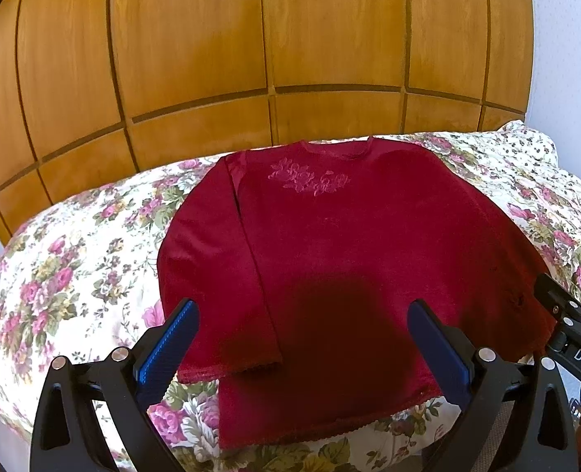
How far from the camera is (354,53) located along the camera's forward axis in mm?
513

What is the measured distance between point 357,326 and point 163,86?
64.0 cm

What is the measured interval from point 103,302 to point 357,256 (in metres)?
0.324

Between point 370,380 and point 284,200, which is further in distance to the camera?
point 284,200

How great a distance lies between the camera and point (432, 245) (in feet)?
0.887

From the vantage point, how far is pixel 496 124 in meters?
0.700

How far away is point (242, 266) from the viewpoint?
0.274 meters

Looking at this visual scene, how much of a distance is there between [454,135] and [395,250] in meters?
0.634

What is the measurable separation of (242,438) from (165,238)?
27.1 cm

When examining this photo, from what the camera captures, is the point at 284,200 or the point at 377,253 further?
the point at 284,200

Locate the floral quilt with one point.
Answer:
(57, 269)

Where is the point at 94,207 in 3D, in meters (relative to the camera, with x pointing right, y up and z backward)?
(-0.428, 0.058, -0.429)

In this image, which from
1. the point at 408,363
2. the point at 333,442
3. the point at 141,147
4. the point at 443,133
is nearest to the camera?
the point at 333,442

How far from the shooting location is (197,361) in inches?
7.46

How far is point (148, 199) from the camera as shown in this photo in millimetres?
436

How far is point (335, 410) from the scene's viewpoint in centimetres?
15.7

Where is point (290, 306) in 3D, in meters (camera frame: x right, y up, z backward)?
(0.000, -0.067, -0.235)

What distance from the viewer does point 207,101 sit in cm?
53.7
